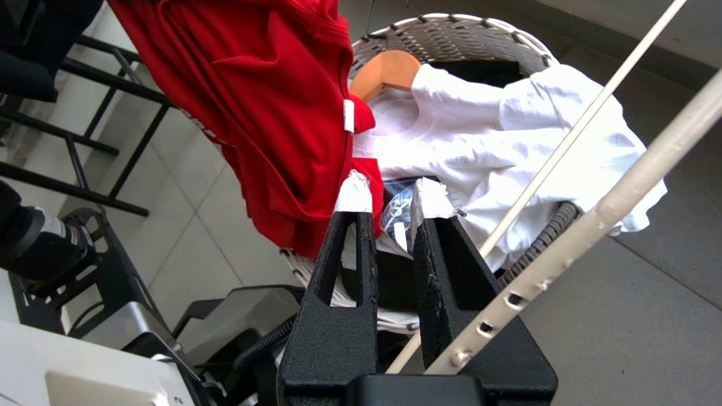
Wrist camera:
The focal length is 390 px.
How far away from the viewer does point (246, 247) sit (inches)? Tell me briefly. Measured from the camera, point (246, 247) is 39.4 in away.
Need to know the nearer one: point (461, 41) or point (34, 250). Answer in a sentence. Between point (461, 41) and point (34, 250), the one closer to the camera is point (461, 41).
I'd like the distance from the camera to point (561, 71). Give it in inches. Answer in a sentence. The distance between the camera and point (561, 71) comes out to 12.6 in.
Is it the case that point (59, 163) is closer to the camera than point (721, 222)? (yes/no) No
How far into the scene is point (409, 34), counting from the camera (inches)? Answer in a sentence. From where the picture was taken, point (409, 34) is about 18.0 in away.
